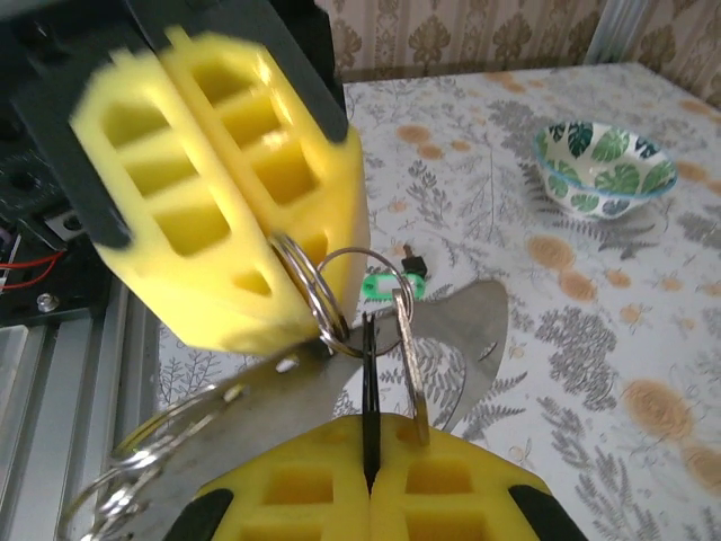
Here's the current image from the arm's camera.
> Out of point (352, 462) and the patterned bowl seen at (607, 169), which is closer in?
point (352, 462)
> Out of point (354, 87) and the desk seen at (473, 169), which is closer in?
the desk seen at (473, 169)
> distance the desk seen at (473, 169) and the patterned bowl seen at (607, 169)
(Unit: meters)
roughly 0.13 m
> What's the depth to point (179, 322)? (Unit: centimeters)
roughly 8 cm
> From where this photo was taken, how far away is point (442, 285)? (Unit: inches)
roughly 14 in
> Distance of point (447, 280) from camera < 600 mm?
yes
